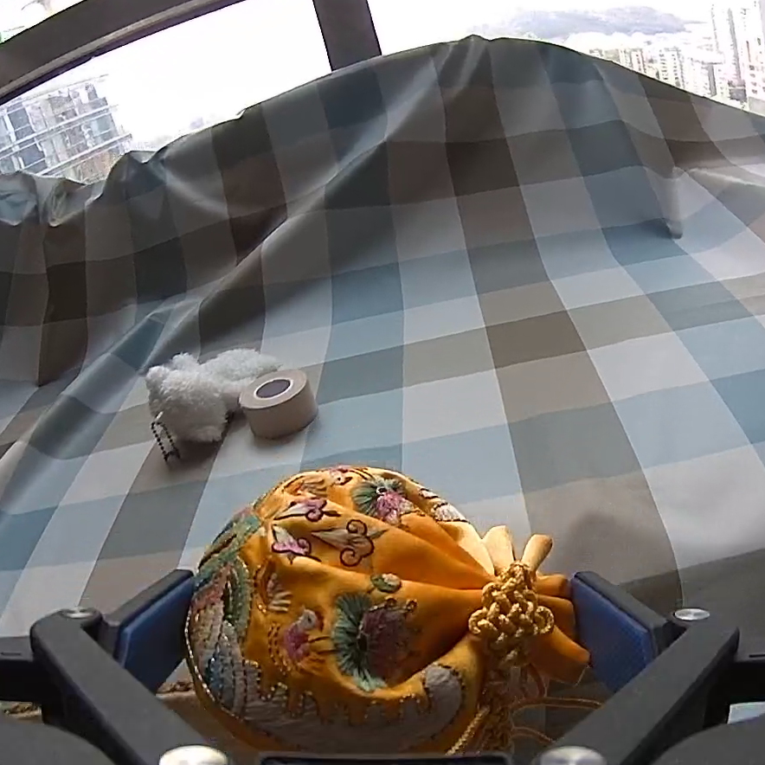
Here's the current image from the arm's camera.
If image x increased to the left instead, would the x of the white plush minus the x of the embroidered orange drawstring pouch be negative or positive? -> positive
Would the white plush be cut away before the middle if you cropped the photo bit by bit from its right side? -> no
